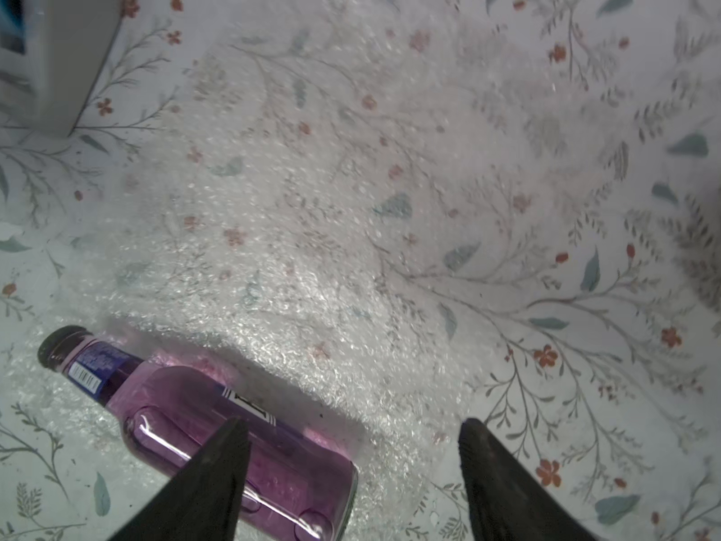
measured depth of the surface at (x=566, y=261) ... 229 mm
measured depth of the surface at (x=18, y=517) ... 219 mm
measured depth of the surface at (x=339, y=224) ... 229 mm
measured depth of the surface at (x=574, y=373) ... 225 mm
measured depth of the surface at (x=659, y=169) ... 233 mm
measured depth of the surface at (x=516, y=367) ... 225 mm
